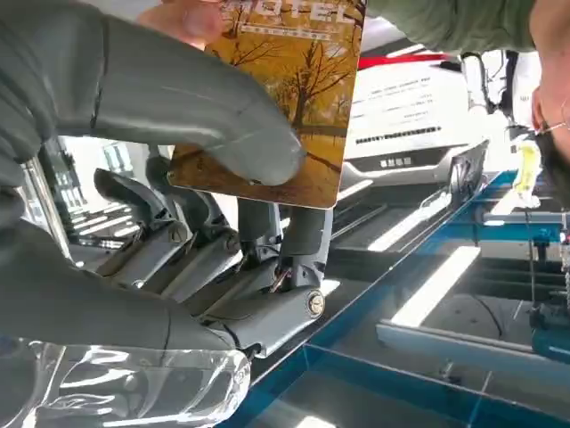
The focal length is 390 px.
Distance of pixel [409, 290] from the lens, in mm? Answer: 3736 mm.
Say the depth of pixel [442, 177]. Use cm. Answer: 738.4 cm.
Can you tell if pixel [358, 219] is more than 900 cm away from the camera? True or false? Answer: False.
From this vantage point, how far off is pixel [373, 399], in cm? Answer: 229.8 cm.
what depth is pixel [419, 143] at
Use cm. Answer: 737.5 cm.
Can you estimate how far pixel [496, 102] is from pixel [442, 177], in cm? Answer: 600.6 cm.
